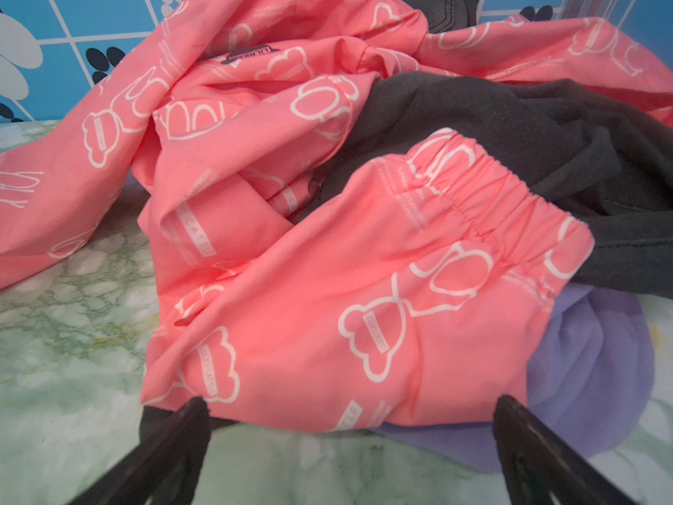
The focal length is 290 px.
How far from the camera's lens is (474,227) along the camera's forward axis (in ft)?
0.377

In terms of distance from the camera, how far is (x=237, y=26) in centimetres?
17.6

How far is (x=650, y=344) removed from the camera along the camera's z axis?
0.146 m

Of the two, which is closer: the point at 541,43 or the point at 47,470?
the point at 47,470

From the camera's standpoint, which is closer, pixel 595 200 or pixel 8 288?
pixel 595 200

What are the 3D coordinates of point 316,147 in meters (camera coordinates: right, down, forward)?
(-0.009, -0.049, 0.144)

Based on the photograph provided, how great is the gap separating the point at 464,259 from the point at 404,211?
2.9cm

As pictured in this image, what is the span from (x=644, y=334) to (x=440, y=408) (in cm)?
13.0

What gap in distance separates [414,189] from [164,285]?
0.132 meters

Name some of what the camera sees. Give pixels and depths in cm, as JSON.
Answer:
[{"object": "purple cloth", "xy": [588, 375], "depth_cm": 12.9}, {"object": "pink jacket", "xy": [360, 284], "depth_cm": 12.0}]

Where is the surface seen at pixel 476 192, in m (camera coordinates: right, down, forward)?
(0.056, -0.022, 0.114)

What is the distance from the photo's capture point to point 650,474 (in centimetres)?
12.9

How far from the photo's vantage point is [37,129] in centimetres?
36.8

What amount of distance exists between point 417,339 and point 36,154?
0.976ft

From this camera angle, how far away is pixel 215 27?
172mm

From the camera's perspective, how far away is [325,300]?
12.0cm

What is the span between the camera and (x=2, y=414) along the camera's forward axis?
0.562 feet

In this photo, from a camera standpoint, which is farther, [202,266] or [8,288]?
[8,288]
